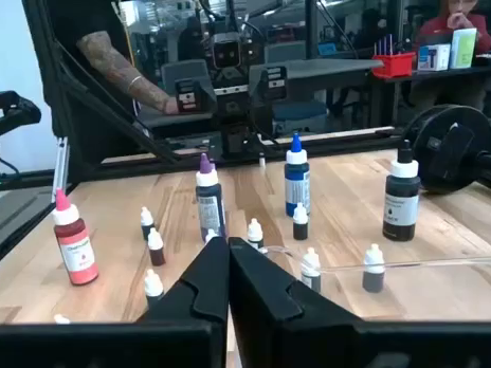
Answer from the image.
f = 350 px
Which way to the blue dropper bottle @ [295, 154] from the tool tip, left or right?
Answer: Right.
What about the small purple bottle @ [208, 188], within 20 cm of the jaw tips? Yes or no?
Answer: No.
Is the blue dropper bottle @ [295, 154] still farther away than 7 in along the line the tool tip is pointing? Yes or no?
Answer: Yes.
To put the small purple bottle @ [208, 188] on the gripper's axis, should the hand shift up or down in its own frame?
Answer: Down.
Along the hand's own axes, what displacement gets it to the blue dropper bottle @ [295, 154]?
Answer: 12.2 cm to the right, 6.3 cm down, 36.7 cm forward.
